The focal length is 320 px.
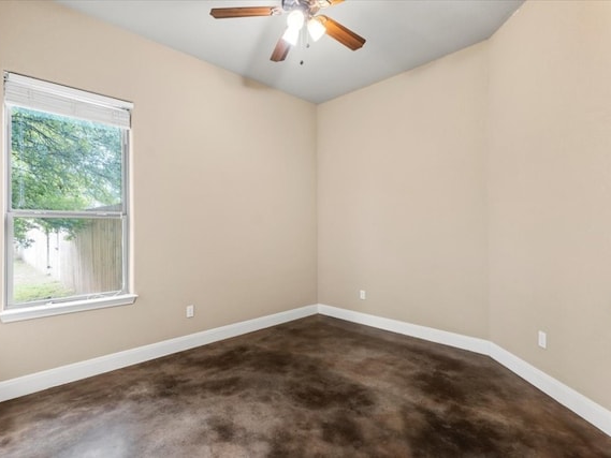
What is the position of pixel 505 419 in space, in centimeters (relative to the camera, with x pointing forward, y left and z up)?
(215, -131, -126)

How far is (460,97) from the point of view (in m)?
3.40

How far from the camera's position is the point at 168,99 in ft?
10.4

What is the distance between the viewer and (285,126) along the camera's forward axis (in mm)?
4363

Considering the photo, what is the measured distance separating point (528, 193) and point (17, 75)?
4.13 m

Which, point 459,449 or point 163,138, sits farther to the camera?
point 163,138

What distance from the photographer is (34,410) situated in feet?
6.98

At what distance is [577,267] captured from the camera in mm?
2272

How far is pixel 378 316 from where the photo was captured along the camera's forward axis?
4.10 meters

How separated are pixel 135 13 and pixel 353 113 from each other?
273 cm

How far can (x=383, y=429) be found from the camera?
2019 mm

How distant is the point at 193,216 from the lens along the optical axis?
3.37 m

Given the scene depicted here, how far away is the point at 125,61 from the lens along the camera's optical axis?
2.88 m

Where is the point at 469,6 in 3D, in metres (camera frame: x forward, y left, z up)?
(2.71, -1.36, 1.85)

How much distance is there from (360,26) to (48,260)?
11.1 ft

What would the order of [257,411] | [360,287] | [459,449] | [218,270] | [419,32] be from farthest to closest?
[360,287]
[218,270]
[419,32]
[257,411]
[459,449]

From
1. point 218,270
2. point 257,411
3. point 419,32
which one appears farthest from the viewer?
point 218,270

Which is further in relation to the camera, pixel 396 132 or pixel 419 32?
pixel 396 132

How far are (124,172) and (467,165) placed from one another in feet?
11.2

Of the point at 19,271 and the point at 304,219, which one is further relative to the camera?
the point at 304,219

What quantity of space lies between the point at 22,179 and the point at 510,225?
161 inches

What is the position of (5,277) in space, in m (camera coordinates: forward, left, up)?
(2.29, 2.24, -0.36)

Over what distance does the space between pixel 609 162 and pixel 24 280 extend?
4158 millimetres
